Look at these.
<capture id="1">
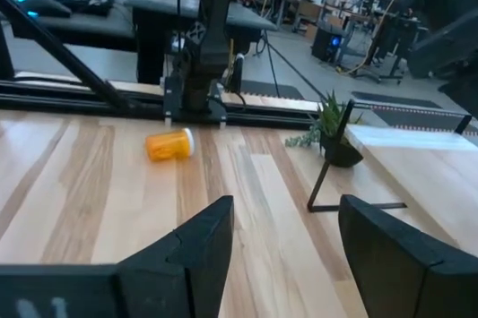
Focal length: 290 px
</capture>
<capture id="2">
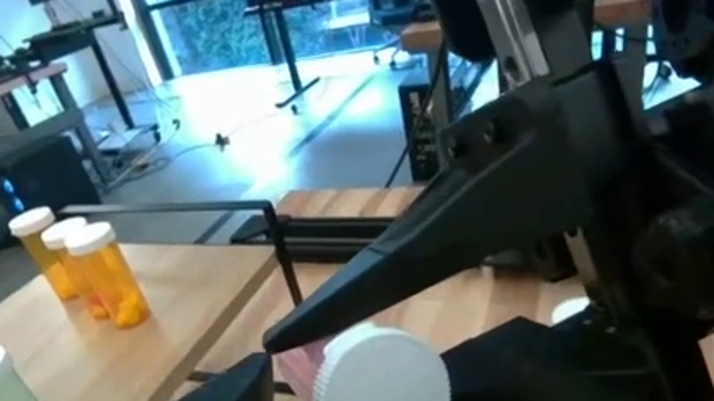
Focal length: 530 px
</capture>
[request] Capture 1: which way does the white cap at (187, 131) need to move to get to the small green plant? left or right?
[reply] Right.
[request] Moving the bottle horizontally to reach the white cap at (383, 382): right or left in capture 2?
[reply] Right.
